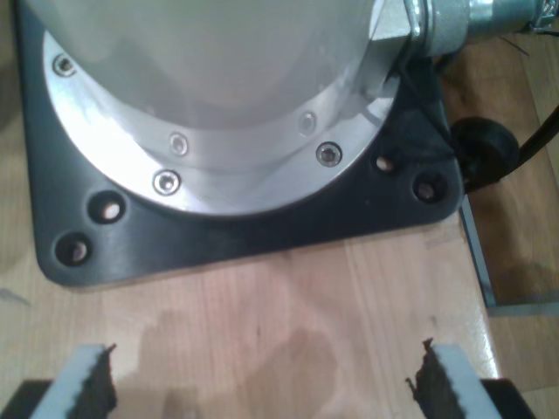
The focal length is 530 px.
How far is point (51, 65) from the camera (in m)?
0.18
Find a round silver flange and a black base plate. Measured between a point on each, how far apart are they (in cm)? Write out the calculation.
Round silver flange: at (241, 170), depth ≈ 17.2 cm
Black base plate: at (152, 240), depth ≈ 17.9 cm
Gap in the image plane ≈ 3.8 cm
Depth gap = 17.9 − 17.2 = 0.7 cm
Straight-line distance = √(gap in the image plane² + depth gap²) = √(3.8² + 0.7²) = 3.9 cm
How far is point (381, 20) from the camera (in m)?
0.15
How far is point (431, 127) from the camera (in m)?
0.19
